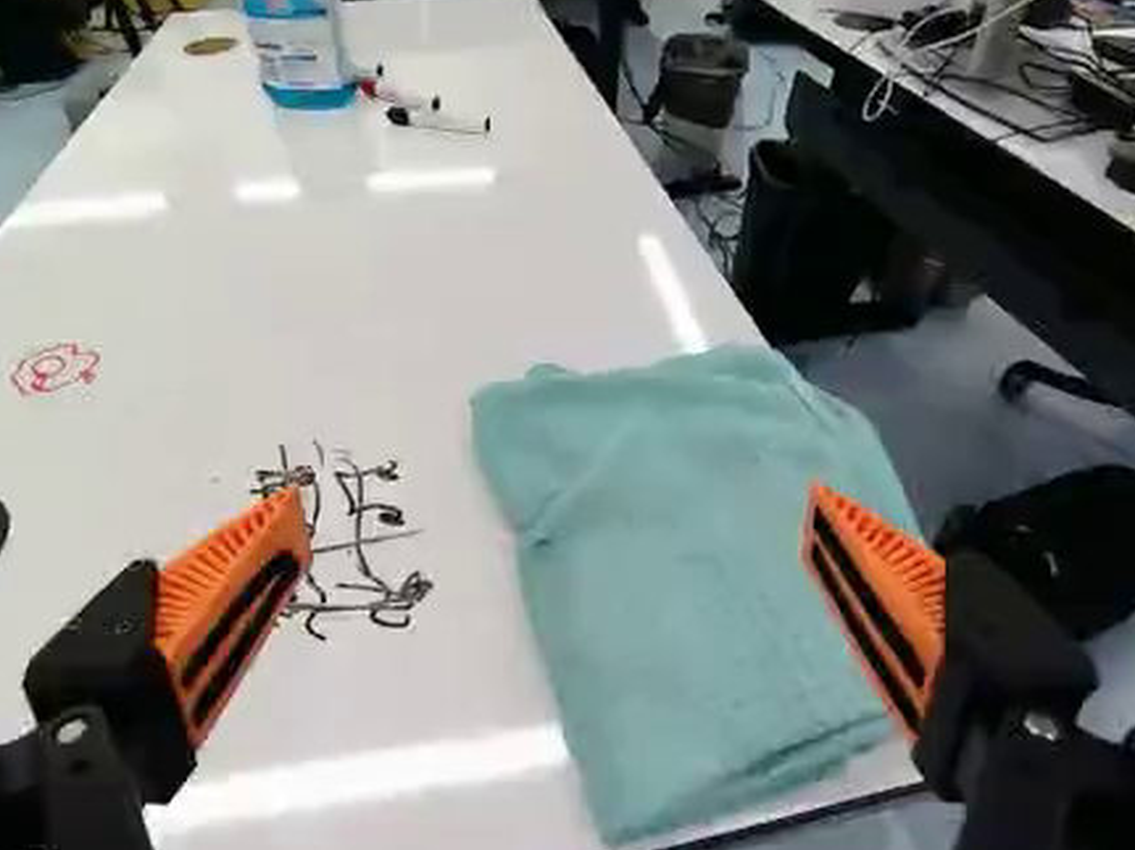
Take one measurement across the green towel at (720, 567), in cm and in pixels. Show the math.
Actual size ≈ 20.9 cm
Endpoints: (658, 366), (789, 788)
Size in the image = √((789 - 658)² + (788 - 366)²) = 442 px
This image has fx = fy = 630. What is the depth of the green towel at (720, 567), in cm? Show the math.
Depth = focal length · actual size / size in the image = 630 · 20.9 / 442 = 29.8 cm
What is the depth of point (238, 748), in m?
0.252
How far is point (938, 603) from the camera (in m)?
0.128
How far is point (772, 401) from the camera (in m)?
0.351
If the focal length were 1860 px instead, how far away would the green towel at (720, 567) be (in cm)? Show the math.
Depth = focal length · actual size / size in the image = 1860 · 20.9 / 442 = 88.0 cm
